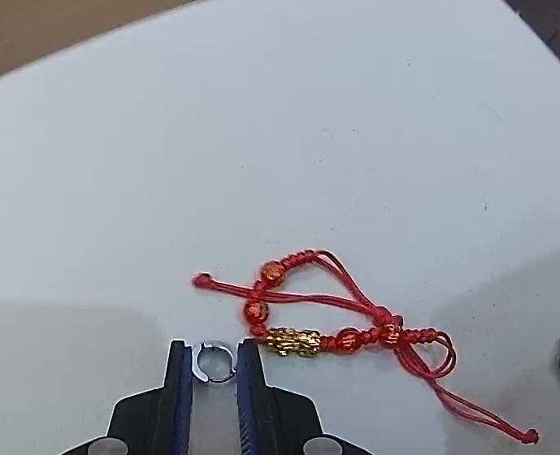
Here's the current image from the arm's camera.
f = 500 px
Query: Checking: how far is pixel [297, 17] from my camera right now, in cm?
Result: 18.7 cm.
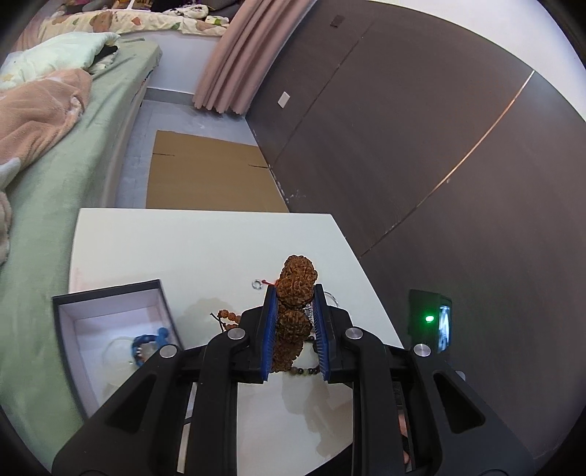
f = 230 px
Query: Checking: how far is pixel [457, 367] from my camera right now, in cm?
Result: 48.0 cm.
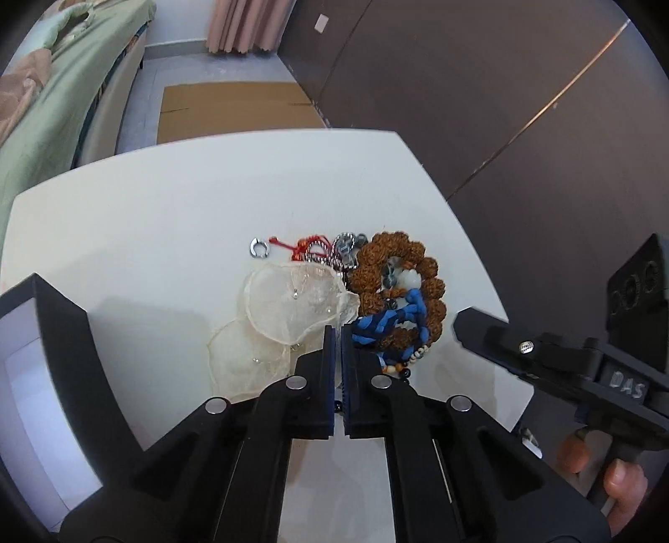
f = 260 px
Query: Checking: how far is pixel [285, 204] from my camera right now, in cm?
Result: 18.5 cm.
